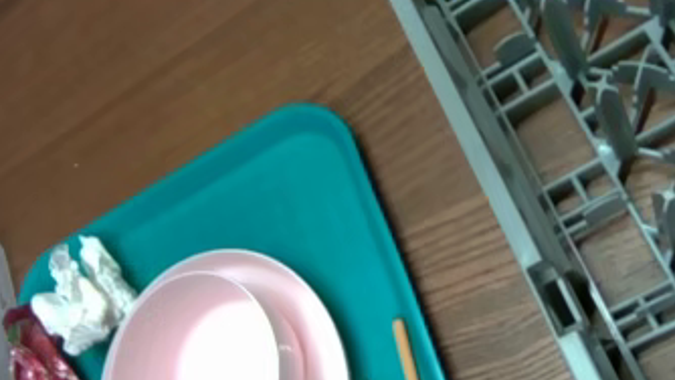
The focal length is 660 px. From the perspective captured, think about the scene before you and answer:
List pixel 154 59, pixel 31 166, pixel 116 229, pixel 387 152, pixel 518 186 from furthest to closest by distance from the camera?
pixel 31 166, pixel 154 59, pixel 116 229, pixel 387 152, pixel 518 186

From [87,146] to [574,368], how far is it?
1.436 ft

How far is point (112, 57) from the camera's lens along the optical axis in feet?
1.84

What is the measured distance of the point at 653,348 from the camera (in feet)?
0.98

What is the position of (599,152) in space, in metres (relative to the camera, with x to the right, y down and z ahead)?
(0.133, -0.019, 0.322)

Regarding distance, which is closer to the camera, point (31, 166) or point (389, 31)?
point (389, 31)

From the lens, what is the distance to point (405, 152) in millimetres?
401

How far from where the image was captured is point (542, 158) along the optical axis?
1.163 feet

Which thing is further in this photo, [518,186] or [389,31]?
[389,31]

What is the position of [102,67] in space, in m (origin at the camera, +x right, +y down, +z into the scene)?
(-0.187, -0.098, 0.563)

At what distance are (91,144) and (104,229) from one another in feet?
0.28

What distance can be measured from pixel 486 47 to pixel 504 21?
1.8 centimetres

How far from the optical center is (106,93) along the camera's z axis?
0.55 meters

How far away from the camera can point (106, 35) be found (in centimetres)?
57.0

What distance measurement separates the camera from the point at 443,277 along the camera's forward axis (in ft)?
1.21

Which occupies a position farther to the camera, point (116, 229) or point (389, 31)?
point (116, 229)

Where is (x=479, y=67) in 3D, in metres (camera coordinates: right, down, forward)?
(0.083, -0.070, 0.376)

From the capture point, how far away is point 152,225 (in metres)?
0.48

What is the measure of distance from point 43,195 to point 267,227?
22.7 cm

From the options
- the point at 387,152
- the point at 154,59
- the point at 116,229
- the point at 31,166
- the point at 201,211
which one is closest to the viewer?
the point at 387,152

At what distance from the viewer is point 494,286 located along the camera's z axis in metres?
0.35

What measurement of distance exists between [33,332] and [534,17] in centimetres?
39.5

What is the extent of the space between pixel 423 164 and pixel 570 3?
12.2 centimetres
